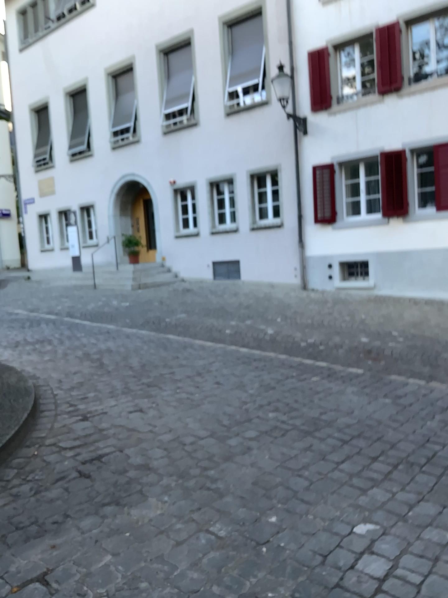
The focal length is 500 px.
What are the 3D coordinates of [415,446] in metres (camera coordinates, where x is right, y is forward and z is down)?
(1.26, 3.30, 1.01)

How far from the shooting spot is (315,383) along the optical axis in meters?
4.89

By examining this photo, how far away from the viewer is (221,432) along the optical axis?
3.50 m

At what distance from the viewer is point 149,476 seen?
2787mm

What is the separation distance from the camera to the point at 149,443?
3252 millimetres

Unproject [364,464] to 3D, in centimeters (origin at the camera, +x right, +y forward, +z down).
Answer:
(84, 300, 103)

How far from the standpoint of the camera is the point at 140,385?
15.3 feet

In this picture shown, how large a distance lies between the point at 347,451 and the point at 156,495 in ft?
4.25

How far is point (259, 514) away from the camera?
7.97ft

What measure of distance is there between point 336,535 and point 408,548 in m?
0.31

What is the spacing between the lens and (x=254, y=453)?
124 inches

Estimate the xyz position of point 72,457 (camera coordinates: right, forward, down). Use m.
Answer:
(-0.90, 3.01, 0.99)

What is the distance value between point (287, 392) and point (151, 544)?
255 cm

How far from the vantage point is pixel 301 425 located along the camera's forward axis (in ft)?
12.0

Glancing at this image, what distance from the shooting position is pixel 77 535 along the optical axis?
2.23 metres

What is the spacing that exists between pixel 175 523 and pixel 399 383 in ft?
10.3

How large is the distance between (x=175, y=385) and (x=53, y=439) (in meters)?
1.56
